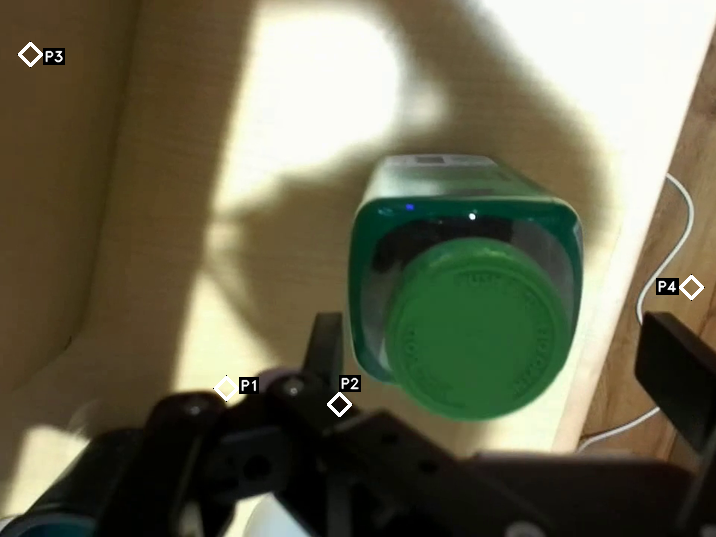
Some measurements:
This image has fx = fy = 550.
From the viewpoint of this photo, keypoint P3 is 22.0cm away.
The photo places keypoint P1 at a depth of 38.9cm.
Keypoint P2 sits 10.9cm from the camera.
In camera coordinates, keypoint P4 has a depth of 120.8cm.
